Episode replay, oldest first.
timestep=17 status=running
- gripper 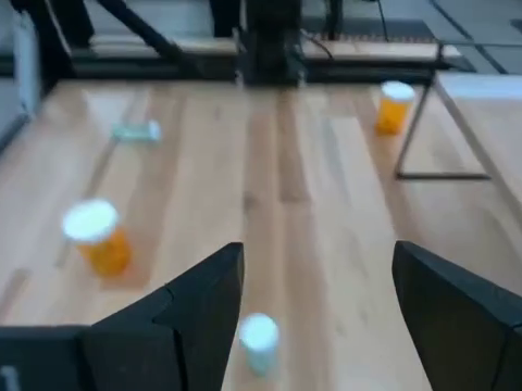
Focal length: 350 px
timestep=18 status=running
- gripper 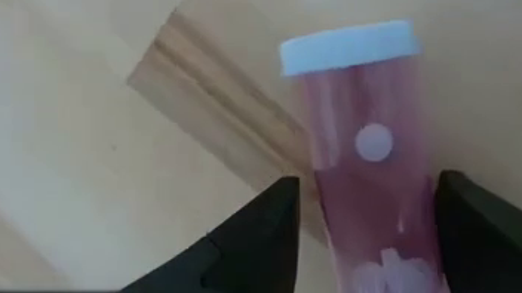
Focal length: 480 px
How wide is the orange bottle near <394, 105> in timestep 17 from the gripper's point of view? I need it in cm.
Approx. 4.1 cm.

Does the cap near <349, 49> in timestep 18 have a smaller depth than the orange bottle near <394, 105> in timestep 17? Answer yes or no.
Yes.

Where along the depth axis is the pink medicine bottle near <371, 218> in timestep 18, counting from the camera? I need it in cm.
Approx. 9.6 cm.

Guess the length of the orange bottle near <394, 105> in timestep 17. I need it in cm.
Approx. 7.6 cm.

